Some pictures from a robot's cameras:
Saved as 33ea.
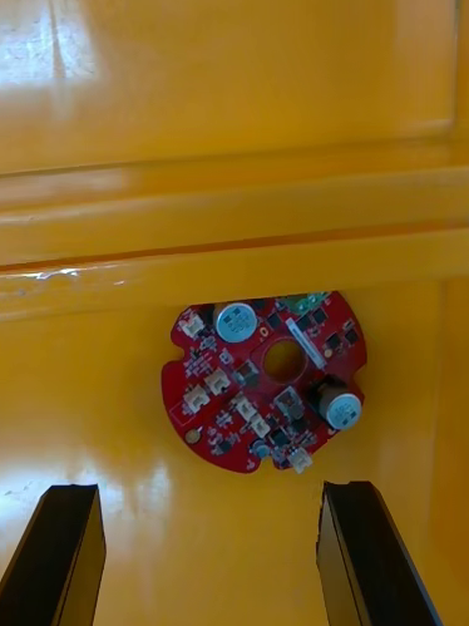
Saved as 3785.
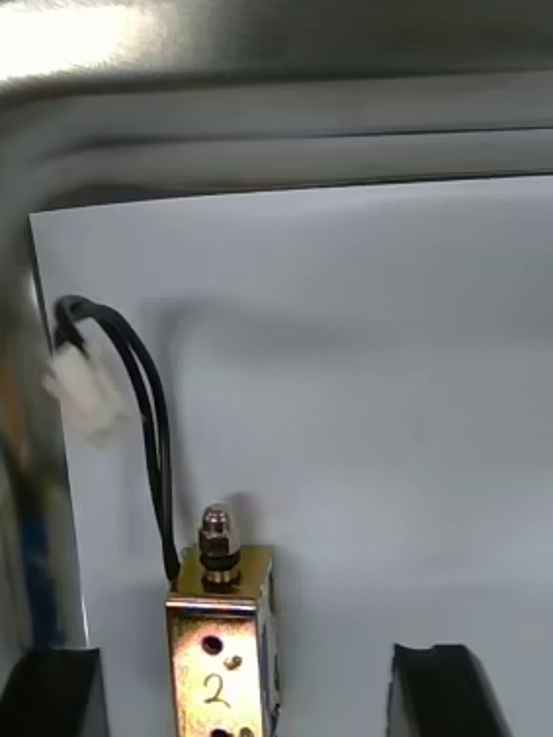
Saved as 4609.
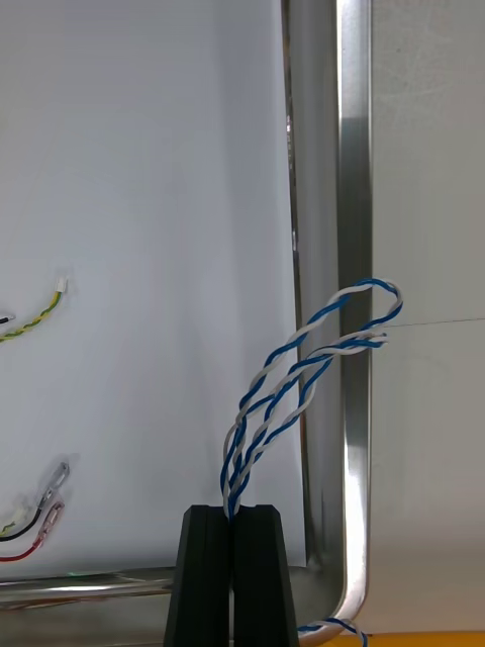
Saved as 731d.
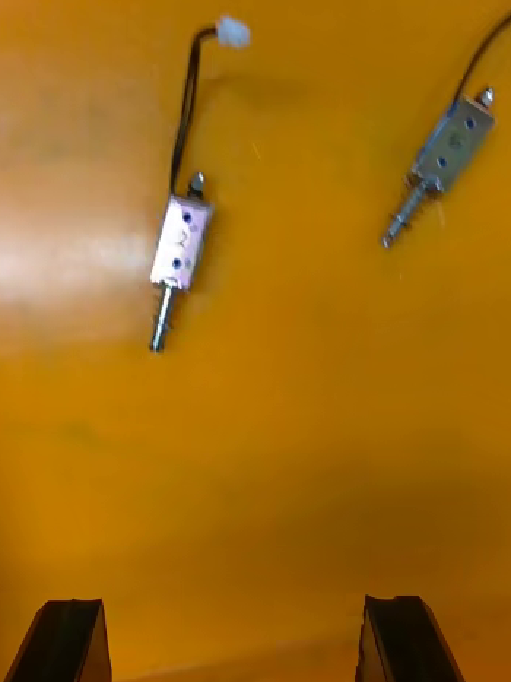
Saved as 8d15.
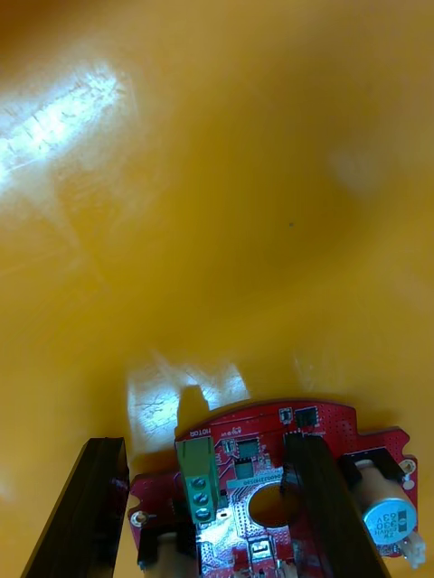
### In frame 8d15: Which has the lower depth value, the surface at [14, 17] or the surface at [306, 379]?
surface at [14, 17]

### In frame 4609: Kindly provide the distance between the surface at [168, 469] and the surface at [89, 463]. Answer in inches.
1.5

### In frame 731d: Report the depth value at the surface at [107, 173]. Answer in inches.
7.7

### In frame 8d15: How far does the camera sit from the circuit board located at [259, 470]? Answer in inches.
4.2

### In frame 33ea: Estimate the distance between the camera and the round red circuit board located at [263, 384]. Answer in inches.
8.5

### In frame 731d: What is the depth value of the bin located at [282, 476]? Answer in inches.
8.4

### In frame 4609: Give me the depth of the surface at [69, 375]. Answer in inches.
7.0

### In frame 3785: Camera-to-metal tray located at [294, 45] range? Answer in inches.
3.0

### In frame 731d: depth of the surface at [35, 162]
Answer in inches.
7.7

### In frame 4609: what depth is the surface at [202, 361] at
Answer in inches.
7.0

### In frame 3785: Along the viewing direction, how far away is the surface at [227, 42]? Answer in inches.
3.0

